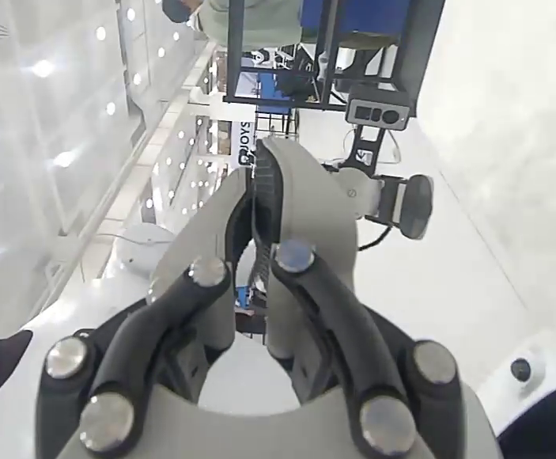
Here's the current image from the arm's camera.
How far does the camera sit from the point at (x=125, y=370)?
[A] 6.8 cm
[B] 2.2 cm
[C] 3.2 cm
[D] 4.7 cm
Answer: A
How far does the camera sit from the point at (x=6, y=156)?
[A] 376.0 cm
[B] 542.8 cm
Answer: A
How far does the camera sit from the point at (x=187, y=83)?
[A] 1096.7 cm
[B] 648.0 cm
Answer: B
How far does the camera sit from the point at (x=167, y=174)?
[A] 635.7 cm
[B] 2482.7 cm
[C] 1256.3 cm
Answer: A
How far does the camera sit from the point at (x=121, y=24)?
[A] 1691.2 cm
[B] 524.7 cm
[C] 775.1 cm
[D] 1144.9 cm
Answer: B
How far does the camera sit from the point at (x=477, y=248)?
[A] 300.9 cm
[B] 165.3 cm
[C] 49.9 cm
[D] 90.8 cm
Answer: B
